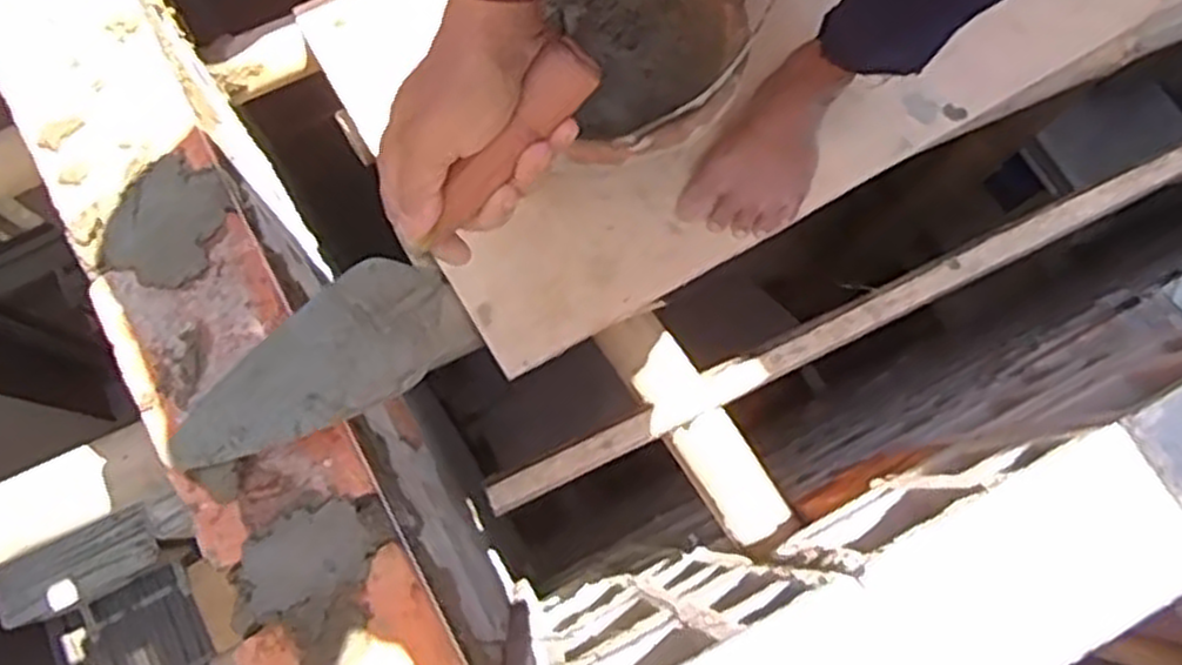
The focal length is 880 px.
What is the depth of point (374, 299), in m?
0.433
